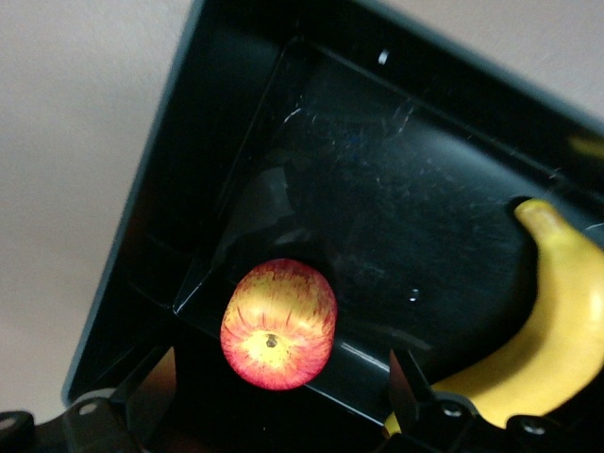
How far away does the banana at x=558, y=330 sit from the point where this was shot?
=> ~20.7 centimeters
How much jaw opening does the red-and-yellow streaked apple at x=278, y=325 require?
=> ~6.3 centimeters
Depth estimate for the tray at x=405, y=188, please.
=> ~23.2 centimeters
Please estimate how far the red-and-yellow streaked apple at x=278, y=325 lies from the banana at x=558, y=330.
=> ~15.9 centimeters
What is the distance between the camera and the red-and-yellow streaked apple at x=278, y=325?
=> ~19.8 centimeters
